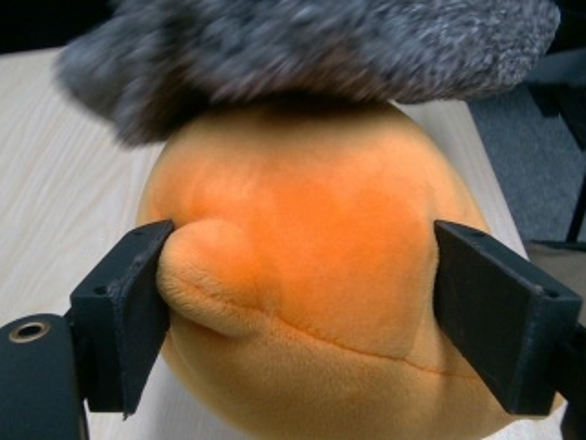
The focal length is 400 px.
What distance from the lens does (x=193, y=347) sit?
0.082 m

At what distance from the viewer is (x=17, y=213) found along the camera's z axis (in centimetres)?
25.9

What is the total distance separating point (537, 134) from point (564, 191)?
0.767 ft

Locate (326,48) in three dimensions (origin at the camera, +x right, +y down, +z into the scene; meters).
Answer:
(0.007, -0.034, 0.080)

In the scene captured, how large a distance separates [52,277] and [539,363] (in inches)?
9.21

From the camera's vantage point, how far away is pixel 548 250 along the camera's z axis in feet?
1.053

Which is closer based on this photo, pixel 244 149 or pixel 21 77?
pixel 244 149

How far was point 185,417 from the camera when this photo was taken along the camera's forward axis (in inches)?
6.40

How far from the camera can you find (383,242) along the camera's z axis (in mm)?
82

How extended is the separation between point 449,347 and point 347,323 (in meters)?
0.024

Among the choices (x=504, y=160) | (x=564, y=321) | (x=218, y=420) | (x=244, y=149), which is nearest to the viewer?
(x=564, y=321)

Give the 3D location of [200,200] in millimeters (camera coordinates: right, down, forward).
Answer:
(-20, -4, 85)

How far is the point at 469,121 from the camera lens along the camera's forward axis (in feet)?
0.880

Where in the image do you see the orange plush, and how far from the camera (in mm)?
[310, 275], 79 mm

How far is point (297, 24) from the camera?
7.9 centimetres

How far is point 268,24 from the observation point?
0.080m

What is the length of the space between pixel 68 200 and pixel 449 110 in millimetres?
267

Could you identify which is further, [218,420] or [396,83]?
[218,420]
